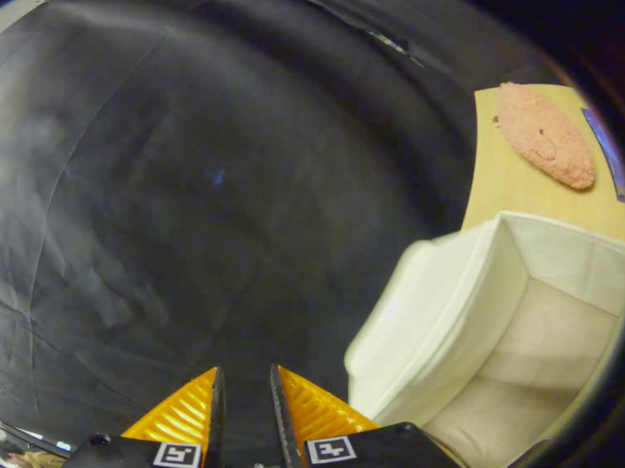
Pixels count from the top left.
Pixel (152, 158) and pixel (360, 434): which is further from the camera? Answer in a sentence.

It's pixel (152, 158).

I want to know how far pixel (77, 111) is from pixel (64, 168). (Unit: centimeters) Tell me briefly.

Just about 9.3 centimeters.

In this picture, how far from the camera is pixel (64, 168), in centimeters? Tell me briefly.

Looks like 22.0 centimeters.

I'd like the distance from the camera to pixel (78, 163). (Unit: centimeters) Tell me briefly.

Roughly 22.6 centimeters from the viewpoint.

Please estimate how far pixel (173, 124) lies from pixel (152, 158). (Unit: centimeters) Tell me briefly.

Somewhere around 5.3 centimeters.

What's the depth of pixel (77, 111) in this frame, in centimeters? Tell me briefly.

About 21.5 centimeters.

